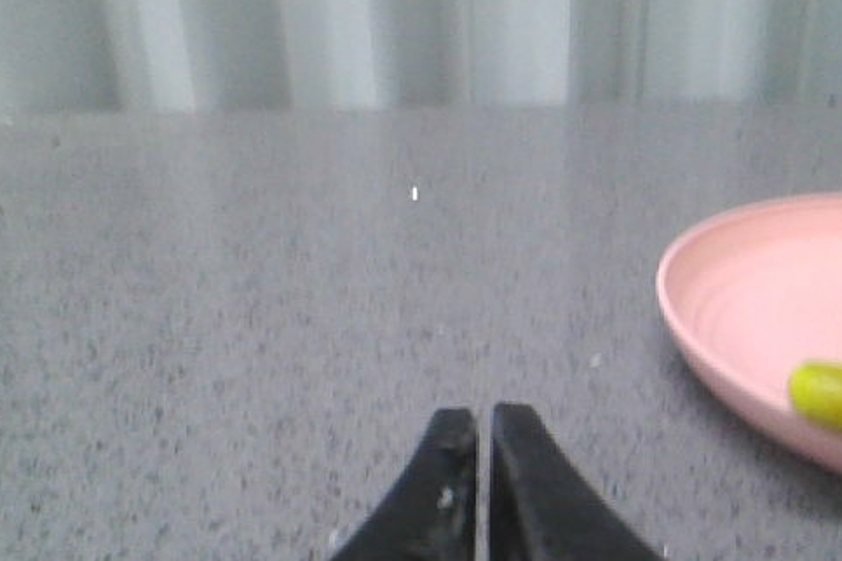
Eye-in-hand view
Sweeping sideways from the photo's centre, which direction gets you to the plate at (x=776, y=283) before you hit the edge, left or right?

right

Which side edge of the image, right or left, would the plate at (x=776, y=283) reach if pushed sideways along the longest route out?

left

